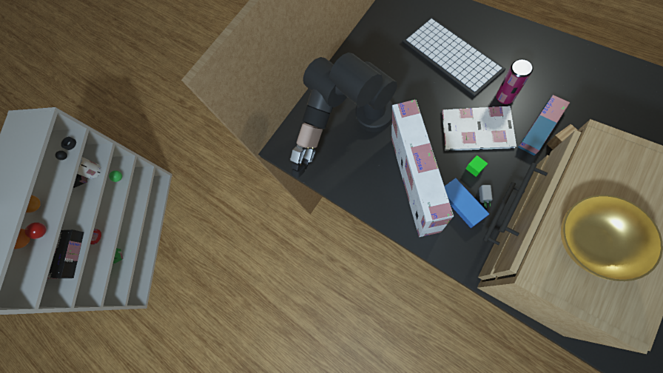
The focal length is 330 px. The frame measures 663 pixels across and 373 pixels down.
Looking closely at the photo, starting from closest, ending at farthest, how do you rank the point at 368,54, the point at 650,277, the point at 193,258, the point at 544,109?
the point at 650,277 → the point at 544,109 → the point at 368,54 → the point at 193,258

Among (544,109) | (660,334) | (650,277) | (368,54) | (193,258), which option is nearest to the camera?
(650,277)

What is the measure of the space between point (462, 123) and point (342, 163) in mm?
367

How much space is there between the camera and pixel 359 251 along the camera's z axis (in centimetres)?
167.1

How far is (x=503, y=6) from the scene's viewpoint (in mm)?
1988

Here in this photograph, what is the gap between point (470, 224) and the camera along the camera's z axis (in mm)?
865

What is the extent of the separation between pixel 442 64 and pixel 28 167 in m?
1.501

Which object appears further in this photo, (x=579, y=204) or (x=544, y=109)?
(x=544, y=109)

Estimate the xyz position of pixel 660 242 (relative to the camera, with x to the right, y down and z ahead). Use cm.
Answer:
(51.6, 8.8, 52.2)

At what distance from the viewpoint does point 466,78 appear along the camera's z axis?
3.273 ft

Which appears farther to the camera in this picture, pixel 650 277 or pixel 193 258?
pixel 193 258

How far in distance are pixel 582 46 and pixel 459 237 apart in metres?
0.695

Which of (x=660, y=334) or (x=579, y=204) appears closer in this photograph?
(x=579, y=204)

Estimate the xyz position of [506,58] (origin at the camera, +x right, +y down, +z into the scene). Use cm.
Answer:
(53.4, -38.9, 101.6)

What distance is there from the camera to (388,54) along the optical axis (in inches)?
42.91

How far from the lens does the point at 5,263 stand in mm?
1114

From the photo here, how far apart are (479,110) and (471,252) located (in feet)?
1.347

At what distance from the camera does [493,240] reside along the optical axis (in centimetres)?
78.9

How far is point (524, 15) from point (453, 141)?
1538 mm

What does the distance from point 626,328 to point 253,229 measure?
1.550 meters

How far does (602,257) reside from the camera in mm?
570

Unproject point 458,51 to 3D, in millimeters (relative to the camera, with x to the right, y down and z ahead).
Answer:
(394, -420, 1035)

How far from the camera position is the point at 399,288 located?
1.586 metres
